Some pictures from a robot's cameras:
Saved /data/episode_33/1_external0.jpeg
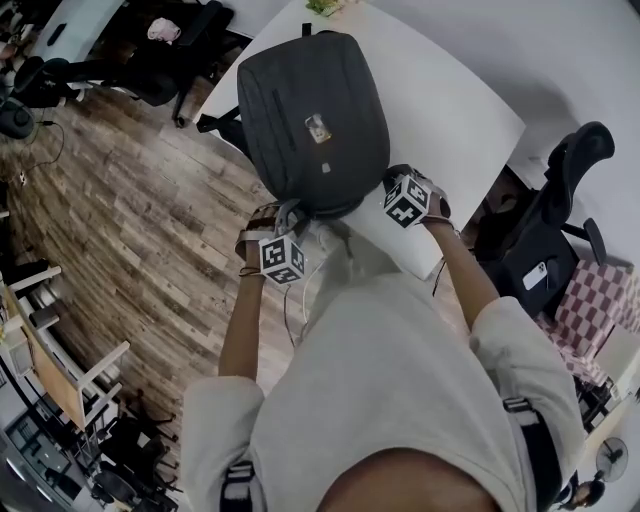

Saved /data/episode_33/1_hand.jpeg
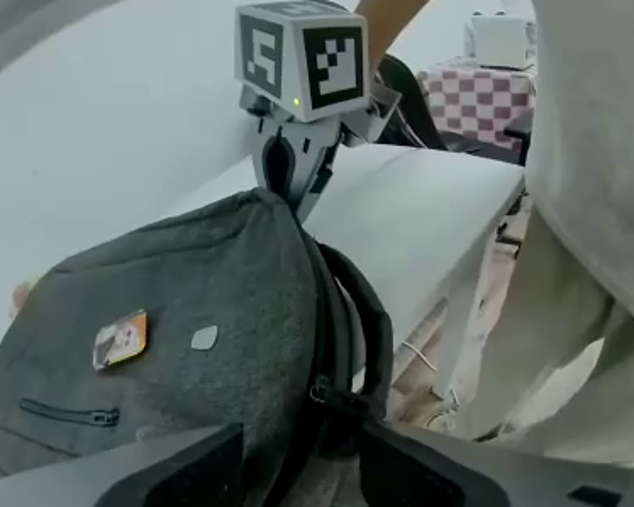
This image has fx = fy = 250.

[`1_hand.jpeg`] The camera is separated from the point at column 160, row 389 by 5 in.
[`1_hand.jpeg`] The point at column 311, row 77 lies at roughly 6 in from the camera.
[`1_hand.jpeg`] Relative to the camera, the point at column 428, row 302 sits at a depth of 7 in.
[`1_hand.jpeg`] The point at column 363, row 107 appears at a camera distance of 8 in.
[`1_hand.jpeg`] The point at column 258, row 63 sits 7 in from the camera.
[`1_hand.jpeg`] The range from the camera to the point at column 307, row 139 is 8 in.
